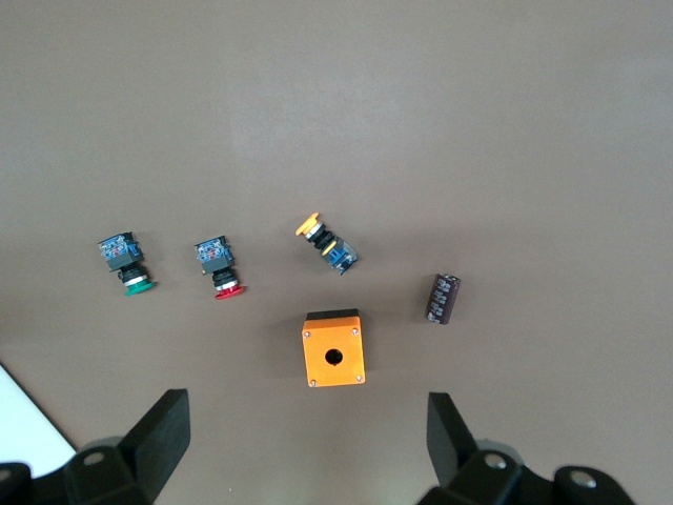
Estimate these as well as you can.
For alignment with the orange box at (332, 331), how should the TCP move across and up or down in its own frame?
6 millimetres right, then 73 millimetres down
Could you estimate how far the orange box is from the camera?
497 millimetres
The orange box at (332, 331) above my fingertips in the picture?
yes
